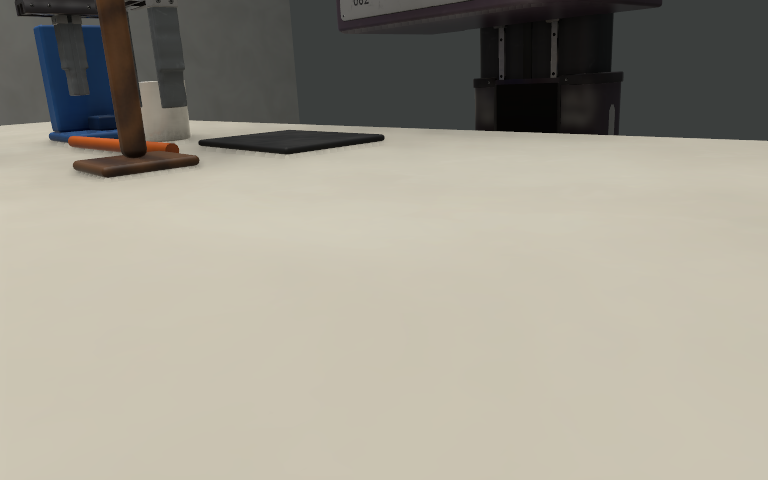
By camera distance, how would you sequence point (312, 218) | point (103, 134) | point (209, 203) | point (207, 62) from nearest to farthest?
point (312, 218)
point (209, 203)
point (103, 134)
point (207, 62)

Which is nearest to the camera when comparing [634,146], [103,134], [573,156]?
[573,156]

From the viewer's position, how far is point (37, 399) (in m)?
0.147

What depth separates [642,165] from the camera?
0.442m

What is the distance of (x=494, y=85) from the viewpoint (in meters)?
1.053

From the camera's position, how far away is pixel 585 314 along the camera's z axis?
181mm

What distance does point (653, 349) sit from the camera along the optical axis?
0.157m

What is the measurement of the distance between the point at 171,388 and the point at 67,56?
2.769 feet

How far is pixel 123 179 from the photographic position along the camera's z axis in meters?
0.508

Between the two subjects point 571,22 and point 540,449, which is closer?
point 540,449

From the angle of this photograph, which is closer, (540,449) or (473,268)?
(540,449)

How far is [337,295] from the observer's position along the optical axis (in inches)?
8.19

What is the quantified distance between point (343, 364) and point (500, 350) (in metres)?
0.042

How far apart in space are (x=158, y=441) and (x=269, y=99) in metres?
6.962

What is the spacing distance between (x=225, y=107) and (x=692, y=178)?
6.492m

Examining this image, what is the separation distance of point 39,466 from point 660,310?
0.165 metres

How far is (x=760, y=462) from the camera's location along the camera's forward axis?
111mm

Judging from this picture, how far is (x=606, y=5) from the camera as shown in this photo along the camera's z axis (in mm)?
766

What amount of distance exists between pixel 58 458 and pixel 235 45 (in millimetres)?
6797

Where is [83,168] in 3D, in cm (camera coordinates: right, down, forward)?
(-27.5, -6.5, 55.2)

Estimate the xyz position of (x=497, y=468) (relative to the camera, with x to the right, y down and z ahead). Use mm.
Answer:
(21, 43, 113)

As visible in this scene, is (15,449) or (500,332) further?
(500,332)

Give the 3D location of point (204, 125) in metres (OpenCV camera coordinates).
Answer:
(-0.347, -0.221, 1.165)
